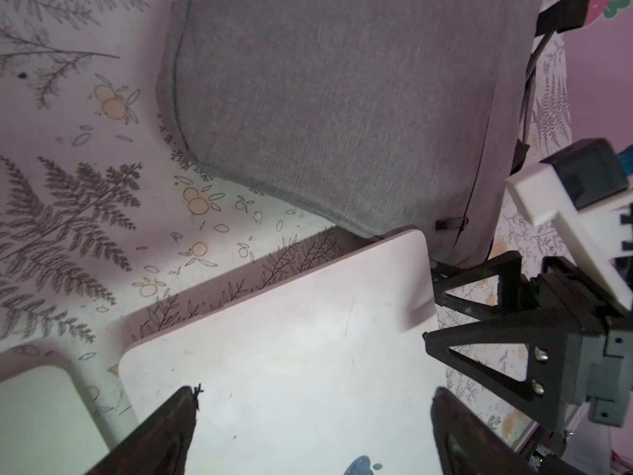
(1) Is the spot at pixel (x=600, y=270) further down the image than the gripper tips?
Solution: no
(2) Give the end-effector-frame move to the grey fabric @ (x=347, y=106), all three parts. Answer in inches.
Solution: 0.7 to the right / 3.3 up / 4.8 forward
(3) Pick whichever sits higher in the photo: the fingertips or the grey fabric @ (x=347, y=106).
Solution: the grey fabric @ (x=347, y=106)
